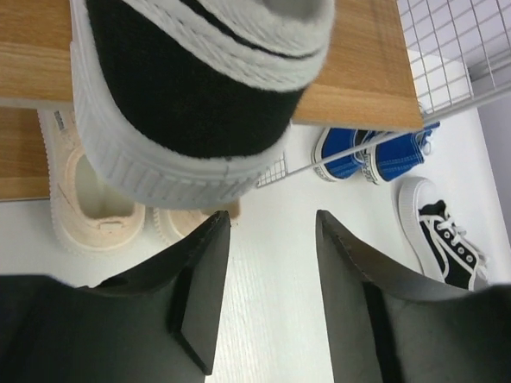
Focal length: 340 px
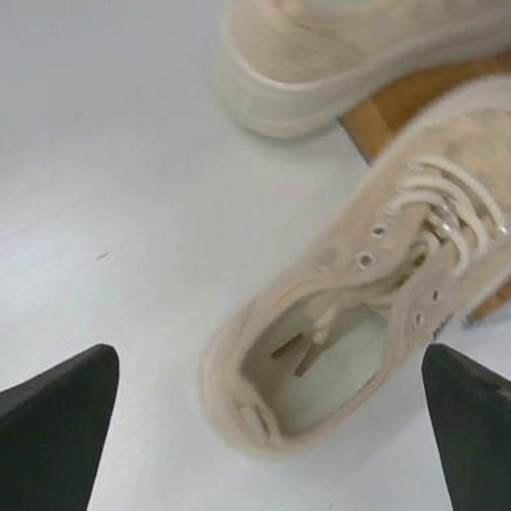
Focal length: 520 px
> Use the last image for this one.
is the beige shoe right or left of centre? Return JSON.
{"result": "right"}
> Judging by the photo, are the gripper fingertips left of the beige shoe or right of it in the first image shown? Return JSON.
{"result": "right"}
